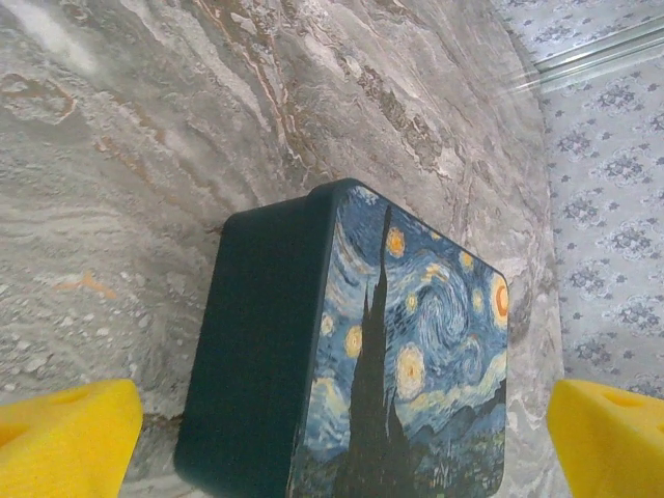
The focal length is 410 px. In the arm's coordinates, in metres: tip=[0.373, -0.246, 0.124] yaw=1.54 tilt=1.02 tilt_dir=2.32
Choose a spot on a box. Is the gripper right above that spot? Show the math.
Box: at (349, 376)
Where the gripper would land: (140, 370)
Offset right in the picture: about 0.041 m
Offset up in the picture: about 0.000 m
Picture right, in the arm's axes = (cos(yaw), sin(yaw)) = (cos(1.54), sin(1.54)) = (0.031, 1.000)
Picture up, in the arm's axes = (-sin(yaw), cos(yaw)) = (-1.000, 0.031)
Move = offset right * picture right + offset up * picture up = 0.041 * (0.031, 1.000) + 0.000 * (-1.000, 0.031) = (0.001, 0.041) m
Target = tip + move = (0.373, -0.246) + (0.001, 0.041) = (0.374, -0.205) m
Length of the move = sqrt(0.001^2 + 0.041^2) = 0.041 m
Lined up (within 0.02 m)? 0.041 >= 0.02, so no
